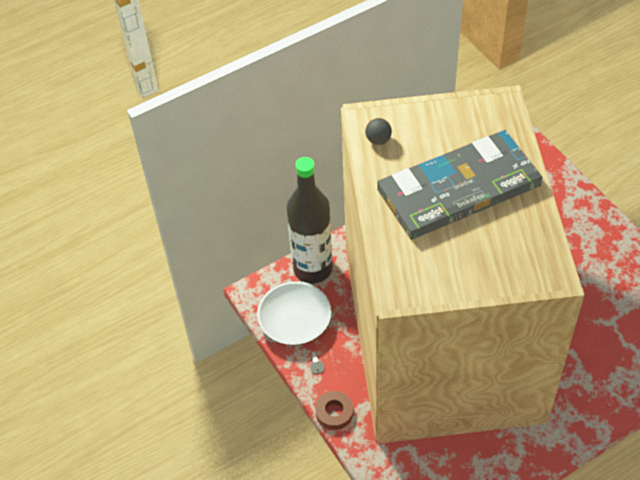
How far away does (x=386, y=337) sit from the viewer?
1.559 m

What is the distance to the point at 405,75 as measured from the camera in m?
2.359

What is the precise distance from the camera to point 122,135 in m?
3.182

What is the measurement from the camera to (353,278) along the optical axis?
1.942m

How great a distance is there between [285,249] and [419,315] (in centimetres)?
108.5

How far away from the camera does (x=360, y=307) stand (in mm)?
1840

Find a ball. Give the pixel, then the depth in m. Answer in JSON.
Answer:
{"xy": [378, 131], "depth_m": 1.673}

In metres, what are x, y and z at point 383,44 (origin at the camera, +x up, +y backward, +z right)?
(0.403, -2.243, 0.131)

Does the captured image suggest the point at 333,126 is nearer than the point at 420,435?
No

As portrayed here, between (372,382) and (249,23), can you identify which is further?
(249,23)

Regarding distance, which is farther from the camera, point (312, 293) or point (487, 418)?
point (312, 293)

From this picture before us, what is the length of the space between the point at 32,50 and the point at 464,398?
2.189 meters

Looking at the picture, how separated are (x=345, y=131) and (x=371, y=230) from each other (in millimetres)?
200

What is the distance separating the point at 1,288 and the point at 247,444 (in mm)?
815

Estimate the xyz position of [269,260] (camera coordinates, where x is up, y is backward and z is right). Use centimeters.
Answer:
(-4.9, -257.5, -12.0)

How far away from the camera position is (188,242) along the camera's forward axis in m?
2.351

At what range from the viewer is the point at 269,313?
1983mm

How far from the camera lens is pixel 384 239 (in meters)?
1.597
